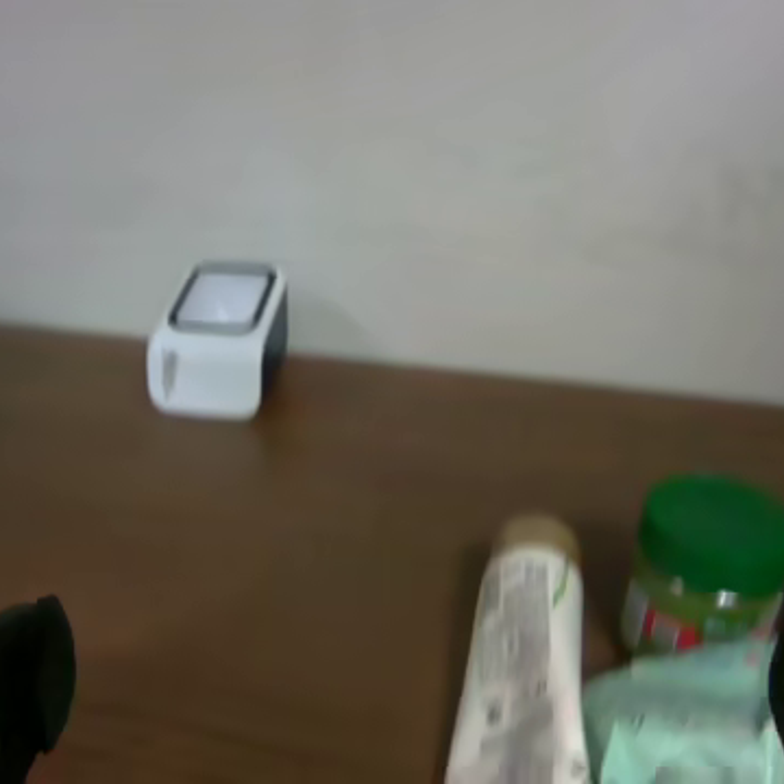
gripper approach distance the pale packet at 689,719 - 104 millimetres.
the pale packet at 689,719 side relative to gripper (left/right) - Right.
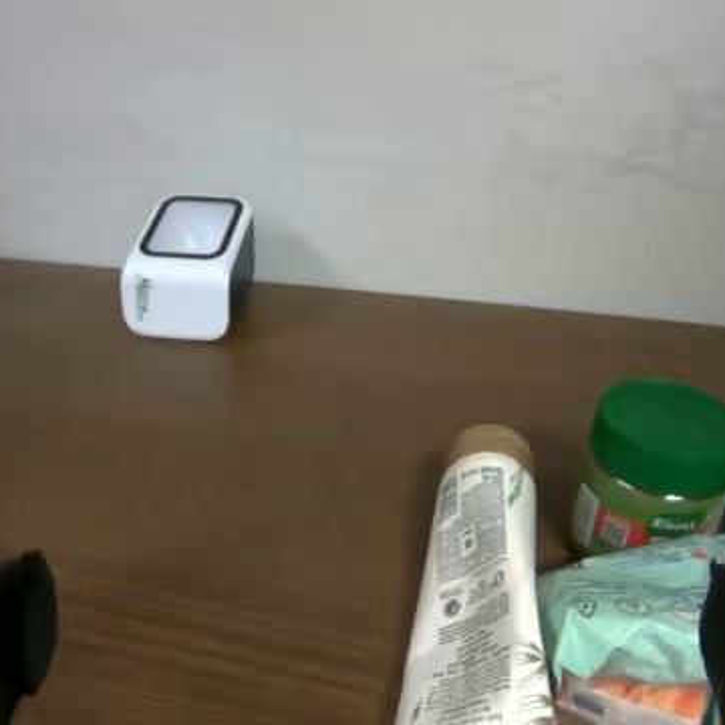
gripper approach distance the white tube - 136 millimetres.
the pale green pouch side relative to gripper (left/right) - Right.
